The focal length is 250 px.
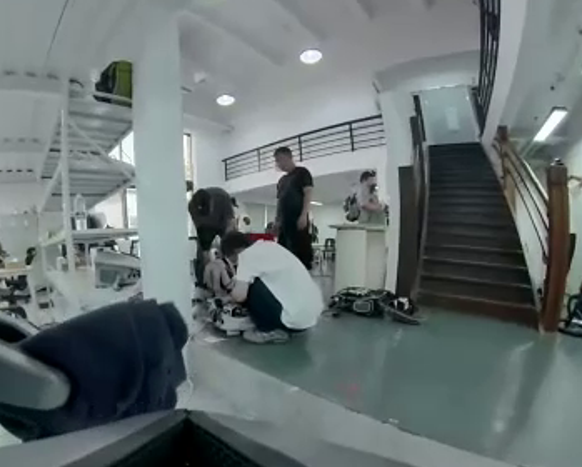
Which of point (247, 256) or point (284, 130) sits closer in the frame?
point (247, 256)

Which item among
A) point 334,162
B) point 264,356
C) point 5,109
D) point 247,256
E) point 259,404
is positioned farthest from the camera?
point 334,162

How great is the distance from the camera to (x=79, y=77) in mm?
2020

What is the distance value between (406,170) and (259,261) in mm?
1819

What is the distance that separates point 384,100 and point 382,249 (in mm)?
1587

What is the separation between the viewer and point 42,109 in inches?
87.63

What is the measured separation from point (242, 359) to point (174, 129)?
4.697ft

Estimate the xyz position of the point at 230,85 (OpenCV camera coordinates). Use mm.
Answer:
(-1521, -4553, 7384)

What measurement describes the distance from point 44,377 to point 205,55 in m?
7.388

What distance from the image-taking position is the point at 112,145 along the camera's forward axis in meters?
1.917

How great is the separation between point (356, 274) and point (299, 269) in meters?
1.189

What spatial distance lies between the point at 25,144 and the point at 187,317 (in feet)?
14.397

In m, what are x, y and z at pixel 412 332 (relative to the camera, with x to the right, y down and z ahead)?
(0.916, 0.662, 1.794)

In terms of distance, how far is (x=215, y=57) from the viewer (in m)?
5.819

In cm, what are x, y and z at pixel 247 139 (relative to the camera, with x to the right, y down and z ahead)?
(-130.4, -318.0, 850.5)

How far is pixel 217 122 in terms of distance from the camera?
26.543 feet

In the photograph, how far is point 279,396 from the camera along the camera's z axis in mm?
1033

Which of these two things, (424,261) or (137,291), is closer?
(137,291)

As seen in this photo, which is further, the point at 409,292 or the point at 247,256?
the point at 409,292

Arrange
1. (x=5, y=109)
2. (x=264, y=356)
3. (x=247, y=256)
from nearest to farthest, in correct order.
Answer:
1. (x=264, y=356)
2. (x=247, y=256)
3. (x=5, y=109)

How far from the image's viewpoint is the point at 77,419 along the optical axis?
0.092 meters

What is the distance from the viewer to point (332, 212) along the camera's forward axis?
332.69 inches

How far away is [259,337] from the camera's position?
1436 millimetres
